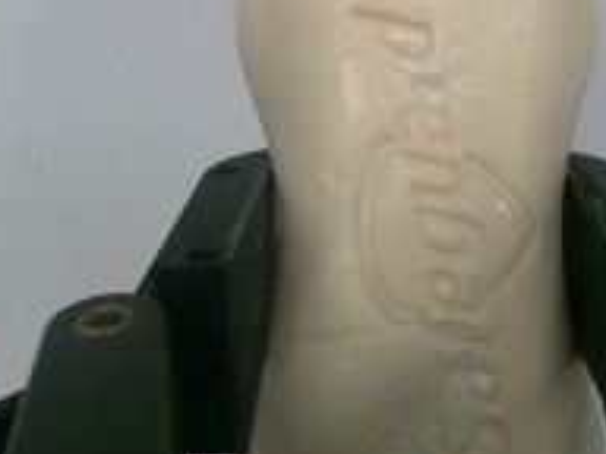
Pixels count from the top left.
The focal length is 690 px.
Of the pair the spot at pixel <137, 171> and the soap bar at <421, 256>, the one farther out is the spot at pixel <137, 171>.
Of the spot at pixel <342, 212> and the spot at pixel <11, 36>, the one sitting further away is the spot at pixel <11, 36>.
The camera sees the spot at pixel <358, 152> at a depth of 8 cm.
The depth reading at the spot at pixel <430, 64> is 8 cm.
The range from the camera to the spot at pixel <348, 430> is 8 cm.
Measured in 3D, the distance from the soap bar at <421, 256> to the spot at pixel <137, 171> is 15 cm.
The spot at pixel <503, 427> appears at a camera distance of 8 cm.
